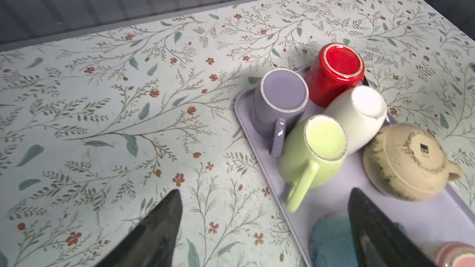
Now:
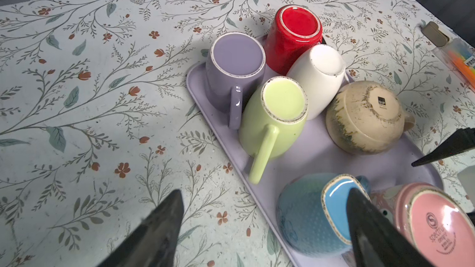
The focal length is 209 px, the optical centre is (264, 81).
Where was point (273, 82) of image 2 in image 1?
[315, 120]
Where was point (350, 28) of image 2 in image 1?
[394, 63]
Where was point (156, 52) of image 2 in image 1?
[211, 77]
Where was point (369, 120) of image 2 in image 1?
[409, 167]
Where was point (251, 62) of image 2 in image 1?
[295, 98]
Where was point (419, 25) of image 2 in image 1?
[472, 65]
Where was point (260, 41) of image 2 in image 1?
[303, 74]
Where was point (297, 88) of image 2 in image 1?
[338, 129]
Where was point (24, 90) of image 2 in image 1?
[111, 102]
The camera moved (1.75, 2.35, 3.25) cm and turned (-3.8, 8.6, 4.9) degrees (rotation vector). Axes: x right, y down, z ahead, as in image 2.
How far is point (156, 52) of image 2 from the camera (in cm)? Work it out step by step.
Same point in image 1: (211, 77)
Lens distortion: small
Without the rotation = (211, 77) rotated by (3.8, -8.6, -4.9) degrees = (175, 69)
Disparity in x = 175 − 156 = 19 px
Pixels from centre = 175 − 264 = -89 px
Depth = (focal length × move right − pixels from centre × move ahead) / disparity = (209 × 1.75 − (-89) × 3.25) / 19 = (365.75 − (-289.25)) / 19 = 655 / 19 = 34.5 cm
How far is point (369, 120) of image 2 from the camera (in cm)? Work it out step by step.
Same point in image 1: (409, 167)
Lens distortion: small, but non-square pixels can throw off triangulation
Estimated depth ≈ 27.5 cm
